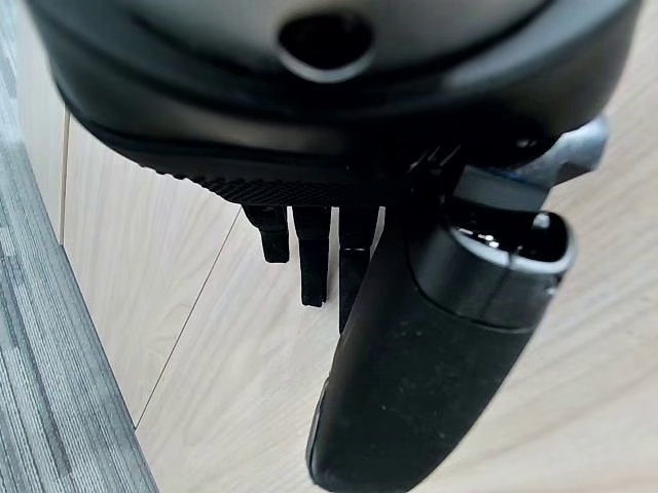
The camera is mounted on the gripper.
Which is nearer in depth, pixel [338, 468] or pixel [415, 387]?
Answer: Pixel [415, 387].
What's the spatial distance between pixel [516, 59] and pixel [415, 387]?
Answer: 6.2 centimetres.
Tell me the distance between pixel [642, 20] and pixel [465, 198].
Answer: 7.4 centimetres.
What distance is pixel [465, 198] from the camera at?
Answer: 5.7 centimetres.
